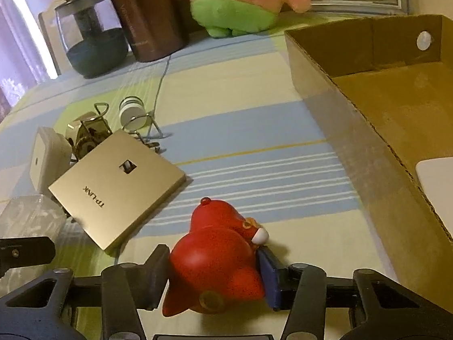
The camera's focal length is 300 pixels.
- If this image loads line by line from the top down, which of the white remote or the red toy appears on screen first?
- The white remote.
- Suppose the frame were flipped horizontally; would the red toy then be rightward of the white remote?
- Yes.
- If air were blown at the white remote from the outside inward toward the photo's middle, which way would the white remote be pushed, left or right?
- Left.
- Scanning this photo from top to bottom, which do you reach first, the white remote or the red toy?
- The white remote.
